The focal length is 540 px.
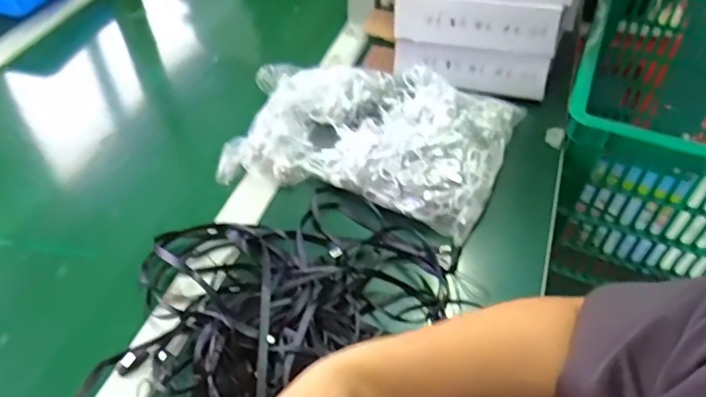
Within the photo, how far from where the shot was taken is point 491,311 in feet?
1.33

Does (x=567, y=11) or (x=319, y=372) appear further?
(x=567, y=11)

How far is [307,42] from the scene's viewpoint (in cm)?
113.4

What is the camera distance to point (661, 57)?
0.94 m

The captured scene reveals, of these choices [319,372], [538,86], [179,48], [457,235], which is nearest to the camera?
[319,372]

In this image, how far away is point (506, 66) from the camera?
680 mm

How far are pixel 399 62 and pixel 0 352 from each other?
553mm

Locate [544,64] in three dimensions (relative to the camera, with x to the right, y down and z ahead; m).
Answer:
(0.235, -0.164, 0.663)

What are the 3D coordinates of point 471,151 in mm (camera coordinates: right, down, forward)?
(124, -48, 563)

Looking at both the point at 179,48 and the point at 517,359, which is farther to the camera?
the point at 179,48

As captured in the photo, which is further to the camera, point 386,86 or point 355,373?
point 386,86

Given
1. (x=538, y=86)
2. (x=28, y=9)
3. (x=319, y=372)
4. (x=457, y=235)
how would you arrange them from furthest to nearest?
(x=28, y=9) > (x=538, y=86) > (x=457, y=235) > (x=319, y=372)

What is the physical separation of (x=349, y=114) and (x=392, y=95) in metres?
0.06

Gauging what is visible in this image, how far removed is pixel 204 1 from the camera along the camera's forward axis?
1320 millimetres

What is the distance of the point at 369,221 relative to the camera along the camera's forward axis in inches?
22.71

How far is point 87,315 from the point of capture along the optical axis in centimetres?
53.4

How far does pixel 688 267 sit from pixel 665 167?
0.17 metres

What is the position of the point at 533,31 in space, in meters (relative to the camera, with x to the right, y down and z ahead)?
(0.216, -0.199, 0.647)

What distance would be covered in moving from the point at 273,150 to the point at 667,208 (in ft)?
1.58

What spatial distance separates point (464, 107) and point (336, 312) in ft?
0.88

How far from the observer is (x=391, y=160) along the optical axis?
0.56m

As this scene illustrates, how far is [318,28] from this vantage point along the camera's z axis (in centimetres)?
110.0

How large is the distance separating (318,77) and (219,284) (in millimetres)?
287
